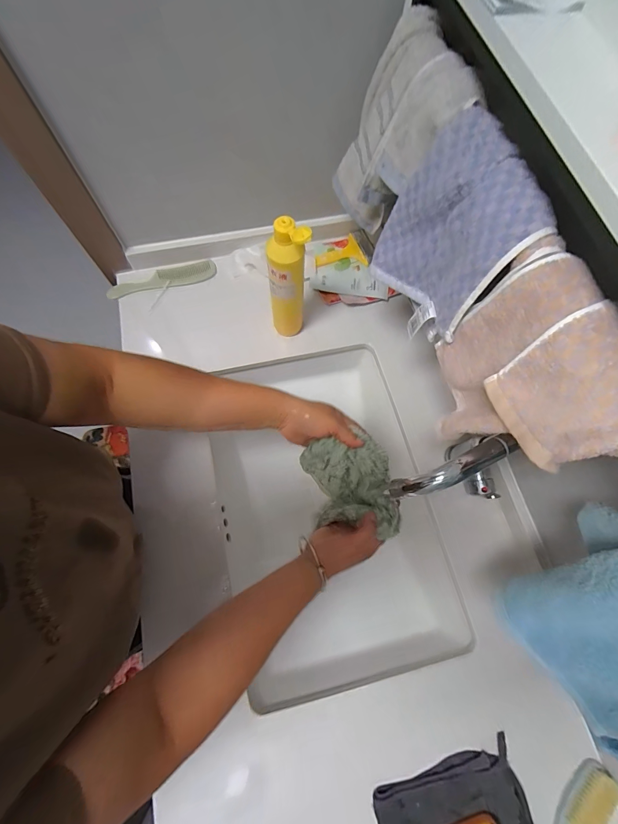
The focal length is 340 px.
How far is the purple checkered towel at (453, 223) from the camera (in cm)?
37.7
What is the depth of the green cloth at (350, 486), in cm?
47.3
